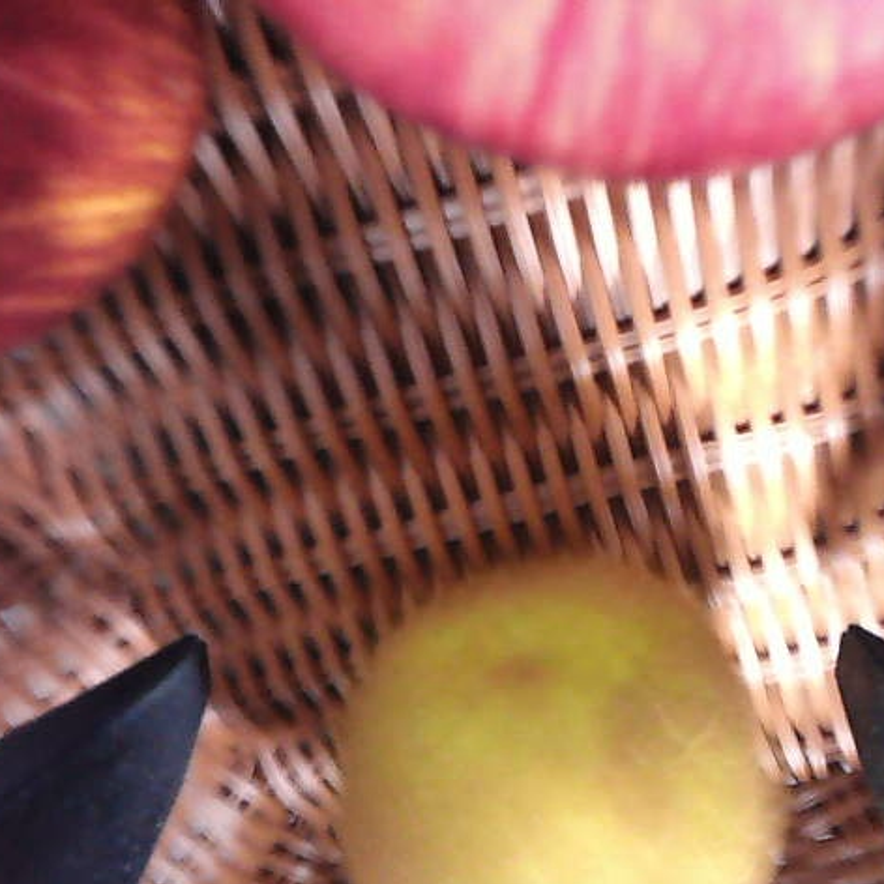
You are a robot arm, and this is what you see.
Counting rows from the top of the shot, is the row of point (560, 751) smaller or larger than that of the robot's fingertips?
larger

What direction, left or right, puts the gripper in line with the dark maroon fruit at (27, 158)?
left

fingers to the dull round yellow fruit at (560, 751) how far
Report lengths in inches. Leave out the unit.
1.1

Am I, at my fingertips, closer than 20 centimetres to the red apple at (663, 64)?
yes

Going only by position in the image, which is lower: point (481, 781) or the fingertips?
point (481, 781)

